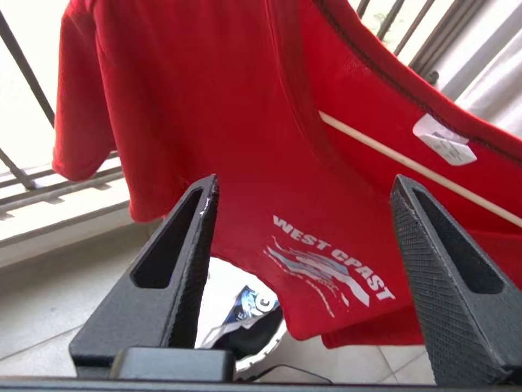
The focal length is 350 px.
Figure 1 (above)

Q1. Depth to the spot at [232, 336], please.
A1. 0.856 metres

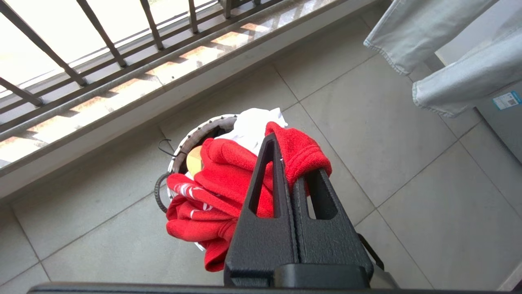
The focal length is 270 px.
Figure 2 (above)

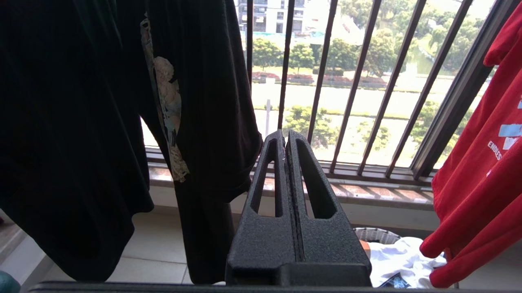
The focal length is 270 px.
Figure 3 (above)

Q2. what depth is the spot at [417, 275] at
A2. 0.726 metres

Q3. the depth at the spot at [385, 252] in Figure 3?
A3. 0.783 metres

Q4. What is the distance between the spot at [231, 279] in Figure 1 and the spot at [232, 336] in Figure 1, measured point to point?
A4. 0.135 metres

